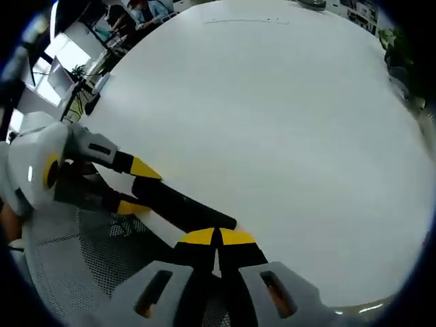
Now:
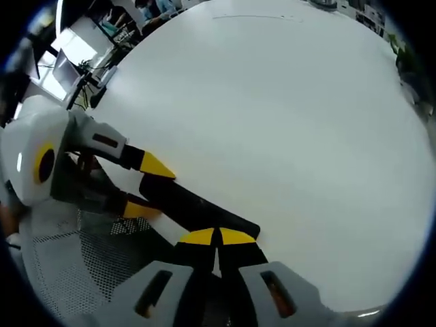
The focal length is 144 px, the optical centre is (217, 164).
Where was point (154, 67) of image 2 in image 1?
[145, 74]
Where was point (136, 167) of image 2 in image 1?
[127, 171]
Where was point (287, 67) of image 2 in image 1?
[270, 68]
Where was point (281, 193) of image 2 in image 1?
[262, 190]
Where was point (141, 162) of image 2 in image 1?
[131, 166]
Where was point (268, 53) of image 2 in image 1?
[251, 55]
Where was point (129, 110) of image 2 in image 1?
[121, 116]
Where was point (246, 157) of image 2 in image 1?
[227, 157]
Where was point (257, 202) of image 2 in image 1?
[239, 199]
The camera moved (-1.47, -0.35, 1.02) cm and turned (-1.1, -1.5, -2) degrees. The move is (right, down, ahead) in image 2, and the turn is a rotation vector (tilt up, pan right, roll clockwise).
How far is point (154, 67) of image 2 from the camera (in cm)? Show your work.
Match in image 1: (145, 74)
Lens distortion: too large to triangulate
Depth ≈ 27.8 cm
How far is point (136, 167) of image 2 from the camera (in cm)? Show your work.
Match in image 1: (127, 171)
Lens distortion: too large to triangulate
Depth ≈ 12.1 cm
